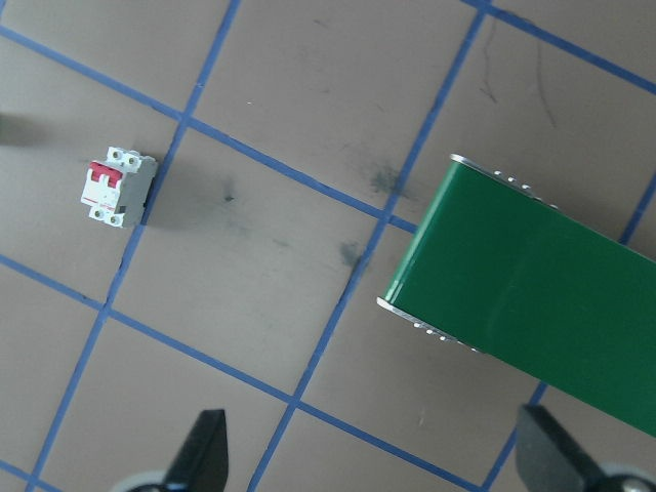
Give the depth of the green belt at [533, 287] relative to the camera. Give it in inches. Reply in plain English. Measured from the camera, the green belt at [533, 287] is 17.8 inches away.
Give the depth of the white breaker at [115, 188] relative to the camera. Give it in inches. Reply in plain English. Measured from the camera, the white breaker at [115, 188] is 18.4 inches away.
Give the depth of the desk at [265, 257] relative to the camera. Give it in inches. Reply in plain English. Measured from the camera, the desk at [265, 257] is 21.1 inches away.
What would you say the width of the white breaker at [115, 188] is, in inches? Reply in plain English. A grasp on the white breaker at [115, 188] requires a jaw opening of about 2.7 inches.
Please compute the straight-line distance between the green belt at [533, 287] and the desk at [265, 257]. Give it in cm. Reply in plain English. The 3D distance between the green belt at [533, 287] and the desk at [265, 257] comes to 28.1 centimetres.
